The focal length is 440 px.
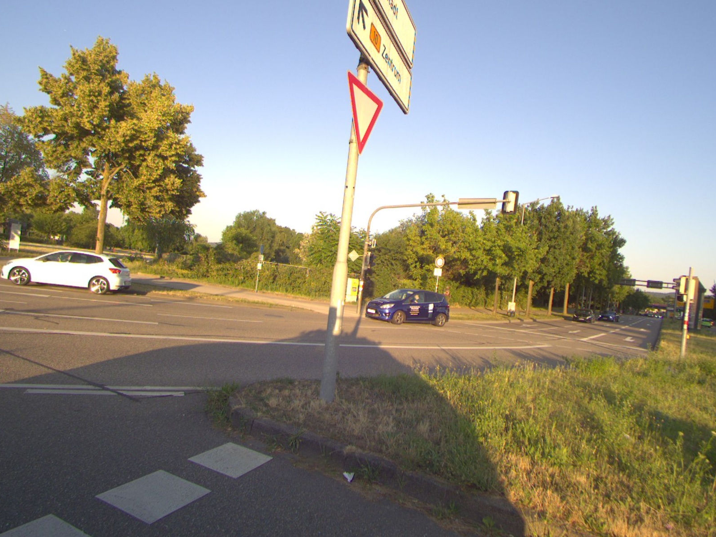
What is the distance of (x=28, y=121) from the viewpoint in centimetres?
1831

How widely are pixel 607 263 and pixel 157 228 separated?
2060 inches

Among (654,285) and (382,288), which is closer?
(382,288)

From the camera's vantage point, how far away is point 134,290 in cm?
1680

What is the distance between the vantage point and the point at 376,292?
1303 inches

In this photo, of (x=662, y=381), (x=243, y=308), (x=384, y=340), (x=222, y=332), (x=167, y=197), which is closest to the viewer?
(x=662, y=381)

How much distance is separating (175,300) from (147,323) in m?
7.85

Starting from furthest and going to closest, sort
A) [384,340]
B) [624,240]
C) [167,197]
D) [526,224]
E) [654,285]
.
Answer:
[654,285] → [624,240] → [526,224] → [167,197] → [384,340]

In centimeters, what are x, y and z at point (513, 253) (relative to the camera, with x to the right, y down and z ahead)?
(1162, -108, 3317)

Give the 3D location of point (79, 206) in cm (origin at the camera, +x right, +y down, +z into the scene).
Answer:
(-1322, -285, 2091)

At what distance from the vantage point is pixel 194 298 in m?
18.7

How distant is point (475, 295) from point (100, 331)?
37971 millimetres

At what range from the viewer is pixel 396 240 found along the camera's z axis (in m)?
32.5

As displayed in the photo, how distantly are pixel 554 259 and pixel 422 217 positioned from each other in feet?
42.2

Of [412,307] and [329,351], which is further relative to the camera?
[412,307]

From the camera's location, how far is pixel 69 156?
20073 mm

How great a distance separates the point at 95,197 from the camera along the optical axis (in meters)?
20.6

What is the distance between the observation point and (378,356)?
31.6 feet

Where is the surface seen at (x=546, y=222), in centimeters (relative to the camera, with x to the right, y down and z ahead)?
(1700, -401, 4007)

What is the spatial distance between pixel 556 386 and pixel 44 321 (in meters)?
9.77

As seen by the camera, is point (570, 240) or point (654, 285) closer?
point (570, 240)

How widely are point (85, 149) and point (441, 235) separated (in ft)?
77.1

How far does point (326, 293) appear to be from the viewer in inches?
1185
